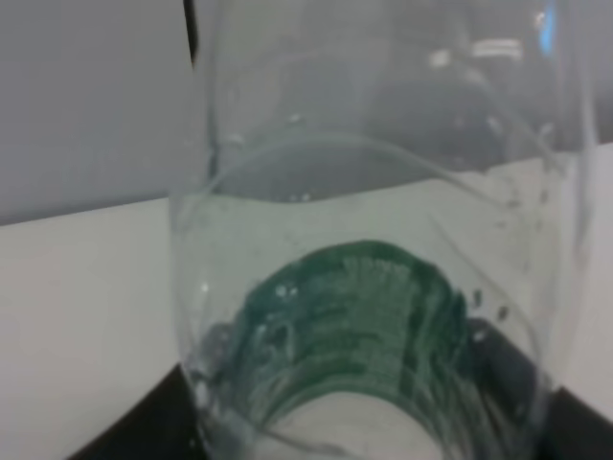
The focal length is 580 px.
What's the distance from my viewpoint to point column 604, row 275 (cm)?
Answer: Roughly 26.3 cm.
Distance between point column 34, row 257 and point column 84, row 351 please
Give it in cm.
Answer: Estimated: 7.8 cm.
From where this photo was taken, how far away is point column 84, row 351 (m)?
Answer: It's roughly 0.223 m from the lens.
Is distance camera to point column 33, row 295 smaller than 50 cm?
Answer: Yes
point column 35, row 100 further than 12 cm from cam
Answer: Yes
